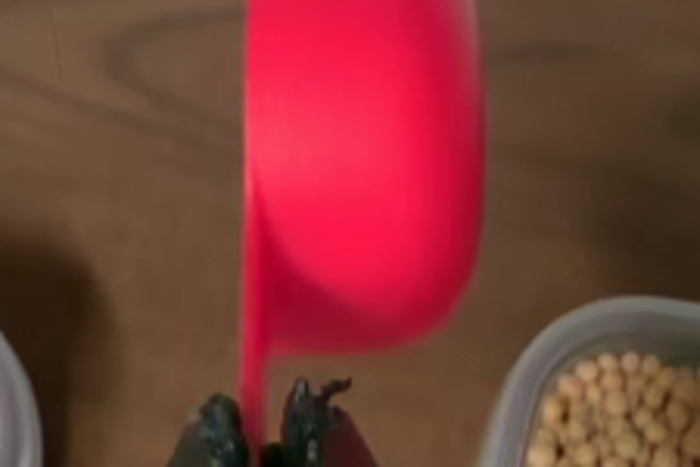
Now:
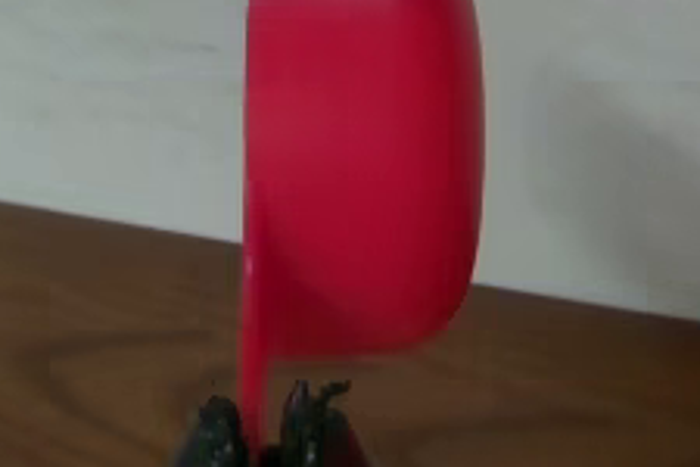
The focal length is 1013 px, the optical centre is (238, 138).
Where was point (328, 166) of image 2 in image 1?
moved
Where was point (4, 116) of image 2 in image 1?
out of view
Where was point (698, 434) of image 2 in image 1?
[680, 57]
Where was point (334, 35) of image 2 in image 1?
moved
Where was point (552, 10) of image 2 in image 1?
out of view
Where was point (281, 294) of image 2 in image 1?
on the gripper
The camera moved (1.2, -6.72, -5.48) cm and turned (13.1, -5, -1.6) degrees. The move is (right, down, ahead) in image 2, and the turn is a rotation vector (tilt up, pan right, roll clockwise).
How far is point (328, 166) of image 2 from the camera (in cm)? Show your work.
Match in image 1: it moved, so can't triangulate
Estimated depth ≈ 9.8 cm
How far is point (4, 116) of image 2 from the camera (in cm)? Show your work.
Match in image 1: out of view, so can't triangulate
Estimated depth ≈ 60.3 cm
